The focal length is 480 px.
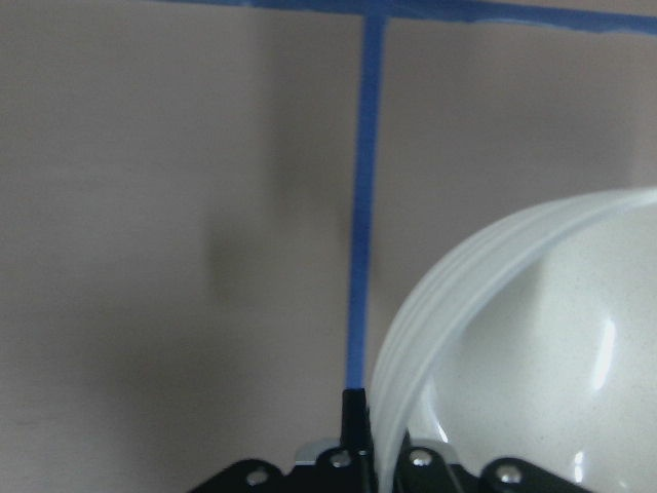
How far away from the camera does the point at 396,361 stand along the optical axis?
0.139 m

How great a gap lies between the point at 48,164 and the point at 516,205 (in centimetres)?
21.0

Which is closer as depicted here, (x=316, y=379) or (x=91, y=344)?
(x=91, y=344)

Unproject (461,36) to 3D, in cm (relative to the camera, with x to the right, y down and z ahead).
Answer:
(5.8, -9.5, 21.3)

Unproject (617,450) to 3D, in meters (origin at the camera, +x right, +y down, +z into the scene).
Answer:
(0.114, 0.081, 0.189)

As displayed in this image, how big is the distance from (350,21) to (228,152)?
0.076m

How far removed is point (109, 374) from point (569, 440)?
197 millimetres

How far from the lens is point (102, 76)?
18.5 cm

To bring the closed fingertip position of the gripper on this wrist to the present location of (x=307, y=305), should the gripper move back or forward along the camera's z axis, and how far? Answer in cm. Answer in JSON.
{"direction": "forward", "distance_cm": 6.4}

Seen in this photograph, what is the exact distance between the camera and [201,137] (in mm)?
198

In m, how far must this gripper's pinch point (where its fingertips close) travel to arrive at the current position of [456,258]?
0.065

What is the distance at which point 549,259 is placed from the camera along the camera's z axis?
185 mm

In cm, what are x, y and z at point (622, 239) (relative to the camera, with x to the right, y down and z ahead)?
(10.6, -0.3, 17.2)

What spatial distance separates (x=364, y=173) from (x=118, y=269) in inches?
4.53

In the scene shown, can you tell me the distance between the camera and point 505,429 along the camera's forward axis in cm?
19.2

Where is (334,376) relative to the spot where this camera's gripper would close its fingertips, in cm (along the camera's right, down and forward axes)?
(-1.1, 0.6, 7.5)

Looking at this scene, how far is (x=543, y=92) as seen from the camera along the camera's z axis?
22.6 cm

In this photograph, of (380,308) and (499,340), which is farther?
(380,308)

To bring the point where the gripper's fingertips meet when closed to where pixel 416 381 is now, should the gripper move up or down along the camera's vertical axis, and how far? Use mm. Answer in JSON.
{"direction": "up", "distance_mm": 23}

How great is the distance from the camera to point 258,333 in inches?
8.73

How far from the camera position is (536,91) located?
22.6cm

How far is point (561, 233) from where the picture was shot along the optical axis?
16.8 centimetres

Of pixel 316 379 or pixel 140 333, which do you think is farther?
pixel 316 379

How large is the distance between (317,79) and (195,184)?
0.068 meters
